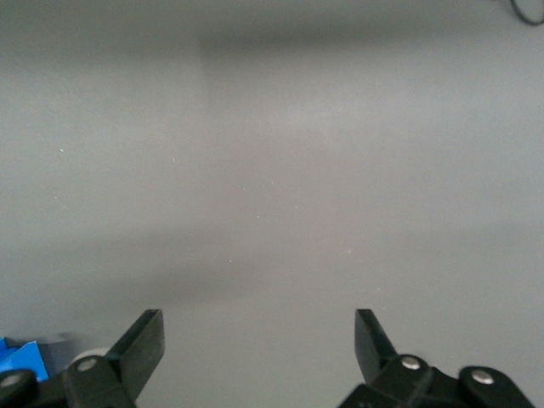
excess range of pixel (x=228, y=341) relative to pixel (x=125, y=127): 73 mm
